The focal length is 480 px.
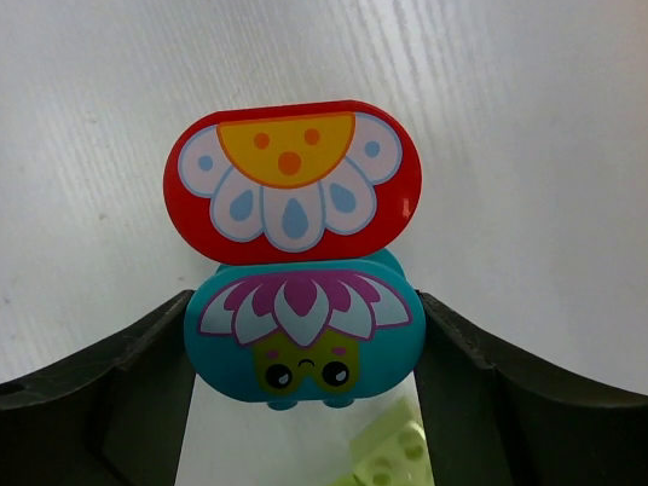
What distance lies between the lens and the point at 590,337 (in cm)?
19.5

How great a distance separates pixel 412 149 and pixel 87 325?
0.15 m

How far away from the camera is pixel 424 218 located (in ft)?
0.61

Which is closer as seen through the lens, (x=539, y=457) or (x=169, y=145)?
(x=539, y=457)

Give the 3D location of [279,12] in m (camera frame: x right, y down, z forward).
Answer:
(-0.016, -0.085, 0.174)

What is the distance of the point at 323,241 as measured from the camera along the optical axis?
11.7 centimetres

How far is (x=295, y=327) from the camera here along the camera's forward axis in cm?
12.1

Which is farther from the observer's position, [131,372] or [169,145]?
[169,145]

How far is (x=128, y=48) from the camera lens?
0.17 meters

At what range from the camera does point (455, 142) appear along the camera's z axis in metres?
0.18

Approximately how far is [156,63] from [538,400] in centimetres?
16.9

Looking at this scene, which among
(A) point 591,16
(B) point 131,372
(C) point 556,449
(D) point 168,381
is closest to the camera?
(C) point 556,449

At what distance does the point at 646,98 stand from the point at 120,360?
20.0 centimetres

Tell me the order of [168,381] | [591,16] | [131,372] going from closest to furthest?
[131,372] → [168,381] → [591,16]

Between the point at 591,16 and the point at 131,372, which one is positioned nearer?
the point at 131,372

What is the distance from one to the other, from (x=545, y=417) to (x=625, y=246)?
0.516 ft

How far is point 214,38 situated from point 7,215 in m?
0.11

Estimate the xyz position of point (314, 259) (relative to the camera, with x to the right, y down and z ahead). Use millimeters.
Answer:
(-2, 4, 119)

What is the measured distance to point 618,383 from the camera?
0.20m

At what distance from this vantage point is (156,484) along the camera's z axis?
0.342ft

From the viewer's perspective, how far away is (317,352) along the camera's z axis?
12.2 centimetres

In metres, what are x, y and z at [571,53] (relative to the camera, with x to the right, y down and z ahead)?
(0.092, -0.070, 0.179)

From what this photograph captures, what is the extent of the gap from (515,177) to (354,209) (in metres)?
0.10
